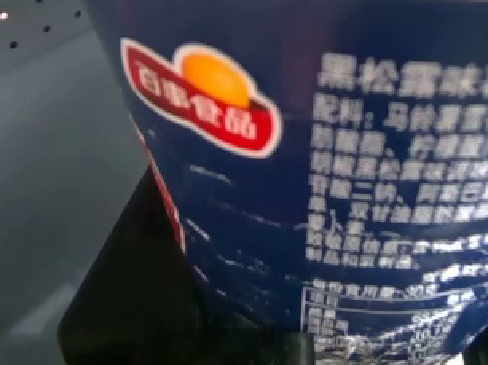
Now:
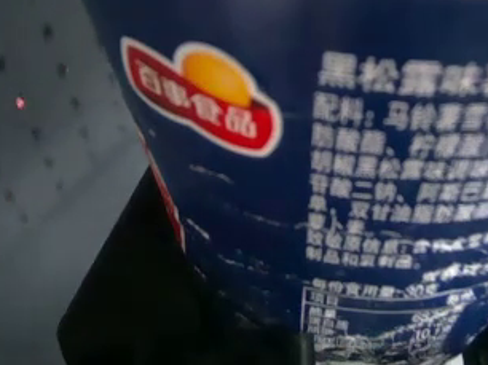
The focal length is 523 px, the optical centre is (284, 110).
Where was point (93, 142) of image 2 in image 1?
out of view
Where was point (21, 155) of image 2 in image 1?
out of view
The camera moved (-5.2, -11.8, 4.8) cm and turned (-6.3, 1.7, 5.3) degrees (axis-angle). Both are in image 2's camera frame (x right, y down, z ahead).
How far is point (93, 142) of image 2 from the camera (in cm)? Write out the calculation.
Match in image 1: out of view, so can't triangulate
Estimated depth: about 29.1 cm
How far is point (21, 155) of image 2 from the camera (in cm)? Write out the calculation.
Match in image 1: out of view, so can't triangulate
Estimated depth: about 24.6 cm
